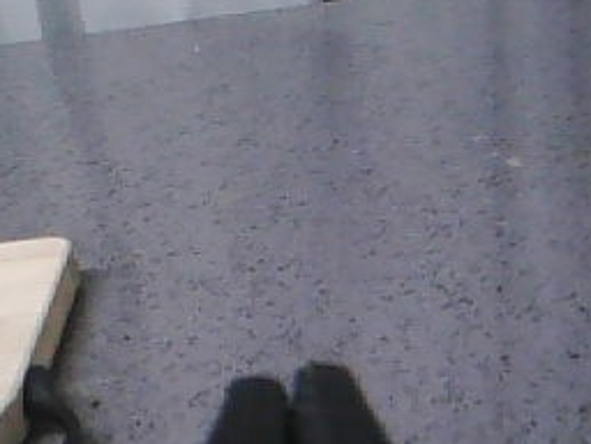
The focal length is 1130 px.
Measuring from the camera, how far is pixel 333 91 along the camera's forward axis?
1.913ft

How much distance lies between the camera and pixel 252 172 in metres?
0.503

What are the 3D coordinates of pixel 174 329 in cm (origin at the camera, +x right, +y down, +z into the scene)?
(-4.2, 3.7, 39.1)

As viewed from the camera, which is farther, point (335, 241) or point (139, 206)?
point (139, 206)

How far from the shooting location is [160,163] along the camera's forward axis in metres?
0.525

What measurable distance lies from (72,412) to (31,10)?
46.6 cm

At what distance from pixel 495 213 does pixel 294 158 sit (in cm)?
11.0

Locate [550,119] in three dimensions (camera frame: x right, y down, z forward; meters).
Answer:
(0.117, -0.047, 0.513)

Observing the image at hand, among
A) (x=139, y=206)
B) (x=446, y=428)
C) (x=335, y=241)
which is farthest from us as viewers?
(x=139, y=206)

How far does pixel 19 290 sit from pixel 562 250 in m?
0.191

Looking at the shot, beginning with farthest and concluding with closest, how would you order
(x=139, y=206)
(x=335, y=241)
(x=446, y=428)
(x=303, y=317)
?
(x=139, y=206)
(x=335, y=241)
(x=303, y=317)
(x=446, y=428)

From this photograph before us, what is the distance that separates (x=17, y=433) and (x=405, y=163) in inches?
8.56

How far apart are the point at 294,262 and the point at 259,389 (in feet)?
1.023

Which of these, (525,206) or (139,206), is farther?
(139,206)

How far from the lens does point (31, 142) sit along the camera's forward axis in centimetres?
57.0

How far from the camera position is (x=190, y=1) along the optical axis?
28.58 inches

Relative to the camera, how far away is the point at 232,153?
0.525m

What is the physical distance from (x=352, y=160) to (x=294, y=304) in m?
0.121

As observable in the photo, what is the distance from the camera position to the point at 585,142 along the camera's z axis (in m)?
0.485

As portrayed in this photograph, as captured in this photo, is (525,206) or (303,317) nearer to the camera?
(303,317)

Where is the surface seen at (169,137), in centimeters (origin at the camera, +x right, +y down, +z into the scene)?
(-6.2, -4.1, 55.3)

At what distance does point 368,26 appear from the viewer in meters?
0.671

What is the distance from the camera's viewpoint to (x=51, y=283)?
0.394 metres
